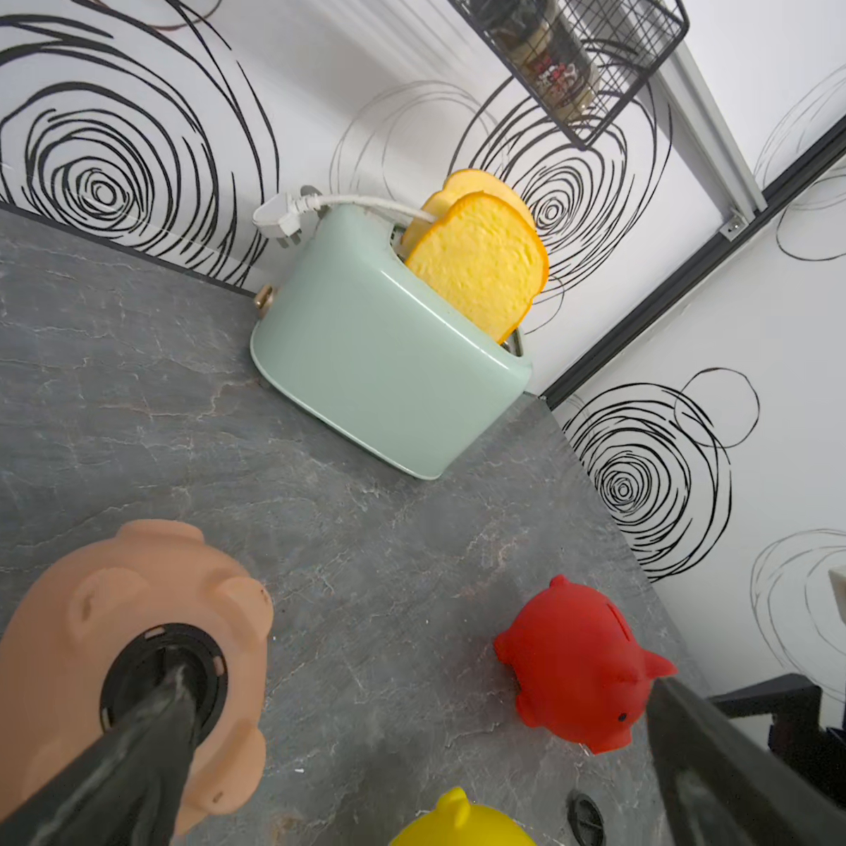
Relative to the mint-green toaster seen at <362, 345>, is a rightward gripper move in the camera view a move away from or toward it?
away from
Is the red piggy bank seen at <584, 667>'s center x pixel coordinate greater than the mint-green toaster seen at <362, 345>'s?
yes
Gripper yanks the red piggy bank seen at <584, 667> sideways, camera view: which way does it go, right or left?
left
